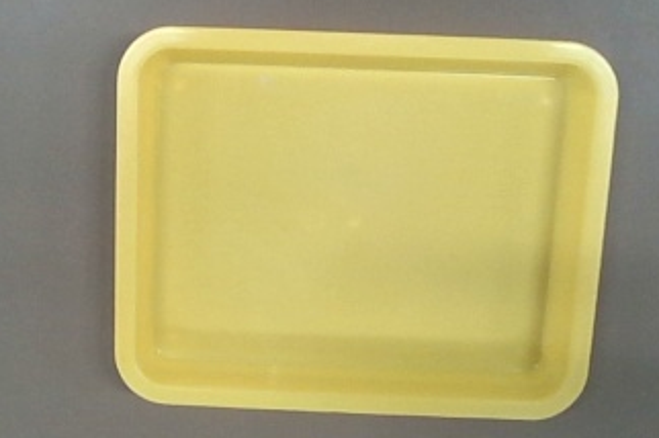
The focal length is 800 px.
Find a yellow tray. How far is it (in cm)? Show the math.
Pixel: (359, 215)
Edge pixels: (118, 213), (602, 232)
Size in the image = sqrt((602 - 118)^2 + (232 - 213)^2) = 484 px
Physical size: about 33.0 cm
Depth = focal length * physical size / size in the image = 800 * 33.0 / 484 = 54.5 cm
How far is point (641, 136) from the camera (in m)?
0.554
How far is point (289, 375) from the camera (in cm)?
57.9
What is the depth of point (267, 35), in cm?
52.6
